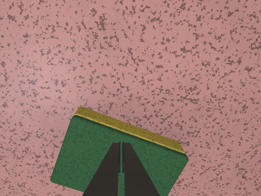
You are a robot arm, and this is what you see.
Query: Please tell me the depth of the sponge at pixel 95,143 as seen from the camera. Measure in centimetres.
Result: 13.5 centimeters
Query: Please tell me the depth of the surface at 88,49 as seen from the camera. Measure in centimetres.
Result: 13.7 centimeters
Query: Please tell me the depth of the surface at 207,52 as seen from the camera. Measure in centimetres.
Result: 14.3 centimeters
Query: Please tell me the depth of the surface at 119,78 as seen from the camera. Measure in centimetres.
Result: 14.6 centimeters
Query: Please tell me the depth of the surface at 97,148 as seen from the camera. Measure in centimetres.
Result: 13.7 centimeters
Query: Please tell me the depth of the surface at 215,96 as seen from the camera. Measure in centimetres.
Result: 15.5 centimeters
